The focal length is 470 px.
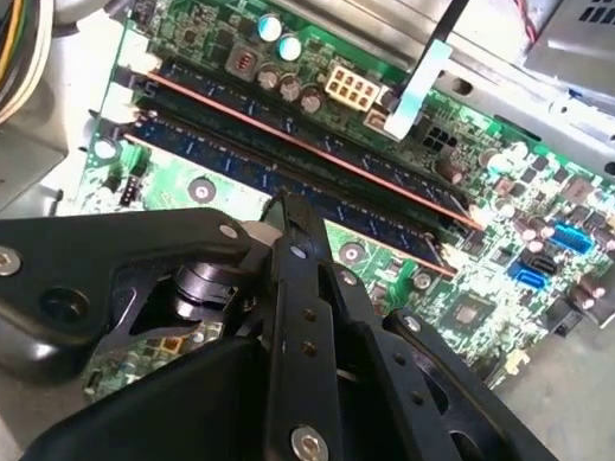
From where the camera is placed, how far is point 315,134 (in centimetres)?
17.8

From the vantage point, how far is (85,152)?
19.9 cm

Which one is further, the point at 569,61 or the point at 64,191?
the point at 64,191

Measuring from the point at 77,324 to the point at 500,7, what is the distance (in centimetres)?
19.9

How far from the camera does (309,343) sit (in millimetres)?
84

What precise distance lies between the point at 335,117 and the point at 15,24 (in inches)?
4.94

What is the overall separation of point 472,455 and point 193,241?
0.072 metres

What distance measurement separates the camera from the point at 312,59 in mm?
180

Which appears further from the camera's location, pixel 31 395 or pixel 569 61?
pixel 569 61

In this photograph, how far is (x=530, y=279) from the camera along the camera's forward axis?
0.228 m

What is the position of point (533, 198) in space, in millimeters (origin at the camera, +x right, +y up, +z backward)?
(102, 14, -217)

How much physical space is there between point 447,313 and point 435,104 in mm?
108

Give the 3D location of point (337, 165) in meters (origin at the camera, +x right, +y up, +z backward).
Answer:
(0.012, 0.027, -0.196)

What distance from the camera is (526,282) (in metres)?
0.231

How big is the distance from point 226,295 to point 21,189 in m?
0.107

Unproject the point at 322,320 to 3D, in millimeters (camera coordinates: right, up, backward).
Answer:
(3, -18, -93)

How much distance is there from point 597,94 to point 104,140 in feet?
0.593

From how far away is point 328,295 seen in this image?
115 mm

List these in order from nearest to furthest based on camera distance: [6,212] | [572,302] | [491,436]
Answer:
[491,436], [6,212], [572,302]

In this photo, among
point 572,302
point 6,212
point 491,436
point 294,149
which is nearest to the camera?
point 491,436

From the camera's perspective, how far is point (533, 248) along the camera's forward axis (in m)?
0.221

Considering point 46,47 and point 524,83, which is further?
point 524,83

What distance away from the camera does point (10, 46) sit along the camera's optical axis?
0.169 m
